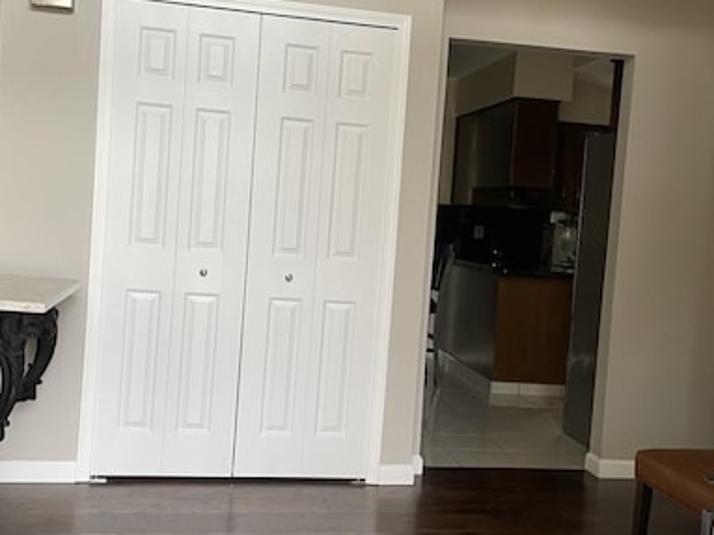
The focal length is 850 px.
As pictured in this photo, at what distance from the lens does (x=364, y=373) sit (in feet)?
12.7

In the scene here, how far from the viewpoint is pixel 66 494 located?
3.53 m

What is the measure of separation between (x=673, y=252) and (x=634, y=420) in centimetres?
87

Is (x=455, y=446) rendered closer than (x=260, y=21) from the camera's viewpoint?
No

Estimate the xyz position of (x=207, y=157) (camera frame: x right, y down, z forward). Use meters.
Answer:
(-0.64, -0.47, 3.68)

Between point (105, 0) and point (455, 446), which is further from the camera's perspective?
point (455, 446)

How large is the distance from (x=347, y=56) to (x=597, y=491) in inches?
92.5

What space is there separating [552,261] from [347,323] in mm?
3645

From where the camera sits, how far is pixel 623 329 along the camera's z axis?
13.9ft

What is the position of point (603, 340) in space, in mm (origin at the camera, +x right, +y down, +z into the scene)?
(1267, 374, 4348)

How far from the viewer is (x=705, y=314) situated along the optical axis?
14.1 ft

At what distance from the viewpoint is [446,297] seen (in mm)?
7576

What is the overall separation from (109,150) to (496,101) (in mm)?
4367

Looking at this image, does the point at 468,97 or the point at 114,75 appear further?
the point at 468,97

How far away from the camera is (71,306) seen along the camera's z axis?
3629 mm

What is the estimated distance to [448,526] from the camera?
3.43m

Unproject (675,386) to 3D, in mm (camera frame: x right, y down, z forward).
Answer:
(1627, 609, 4305)

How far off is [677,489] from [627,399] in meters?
1.41

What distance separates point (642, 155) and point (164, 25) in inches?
92.4

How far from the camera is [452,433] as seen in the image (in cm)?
503

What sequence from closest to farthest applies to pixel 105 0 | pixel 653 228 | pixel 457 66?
pixel 105 0, pixel 653 228, pixel 457 66

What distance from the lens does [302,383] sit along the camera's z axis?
12.6 ft

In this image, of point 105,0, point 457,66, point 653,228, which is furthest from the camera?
point 457,66
